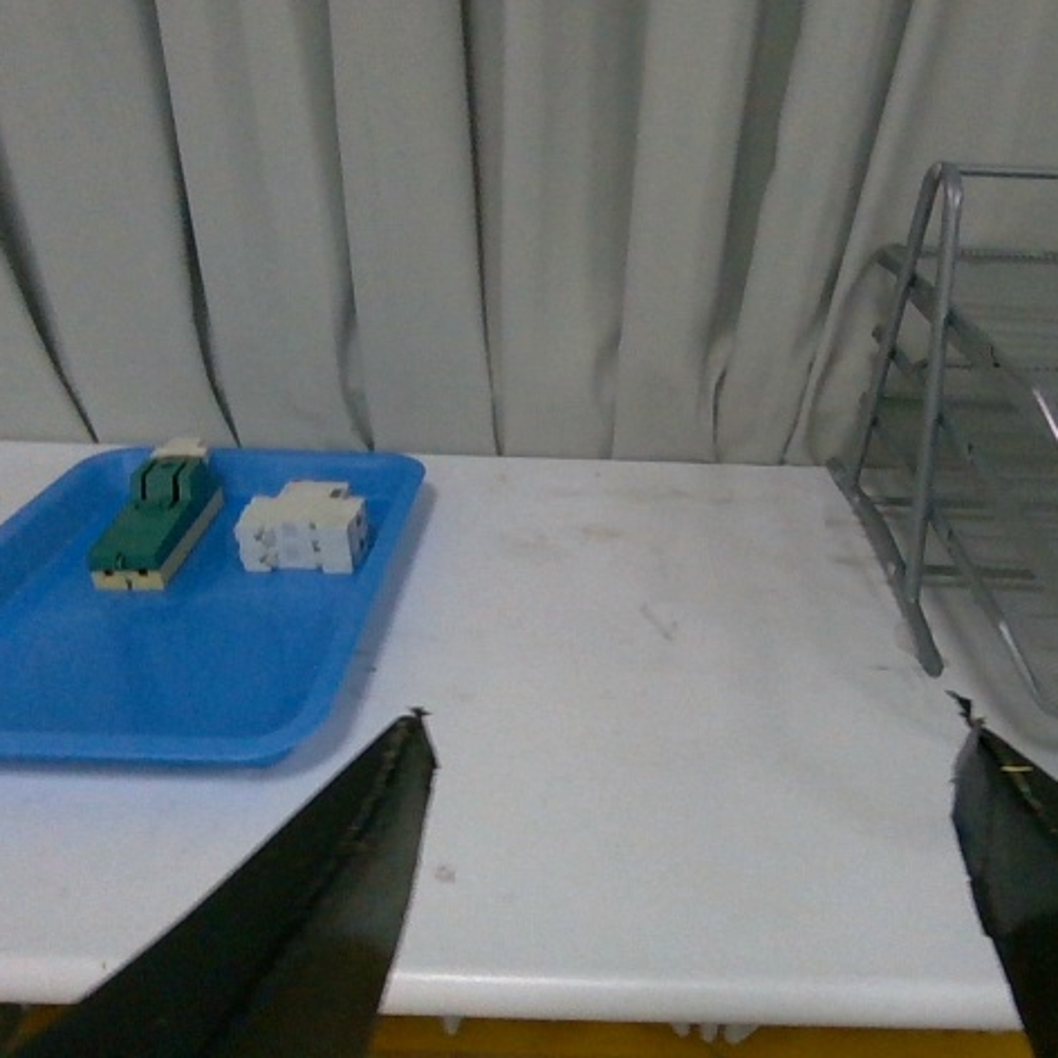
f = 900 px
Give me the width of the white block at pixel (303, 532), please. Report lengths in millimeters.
Approximately 83 mm
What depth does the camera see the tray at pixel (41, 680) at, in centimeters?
Approximately 49.6 cm
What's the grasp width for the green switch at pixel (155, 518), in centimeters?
Approximately 5.1 cm
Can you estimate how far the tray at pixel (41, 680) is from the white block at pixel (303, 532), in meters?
Approximately 0.166 m
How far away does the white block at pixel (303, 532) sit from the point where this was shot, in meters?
Approximately 0.572 m
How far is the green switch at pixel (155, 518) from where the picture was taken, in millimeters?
Approximately 581 mm
